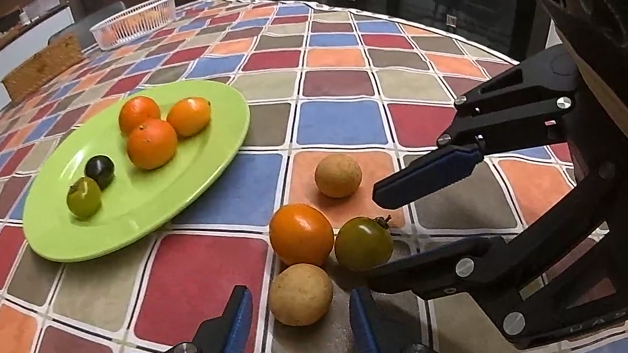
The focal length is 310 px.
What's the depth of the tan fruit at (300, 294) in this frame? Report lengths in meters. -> Its depth is about 0.122 meters.
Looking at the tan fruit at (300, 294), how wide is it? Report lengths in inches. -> My estimate is 1.1 inches.
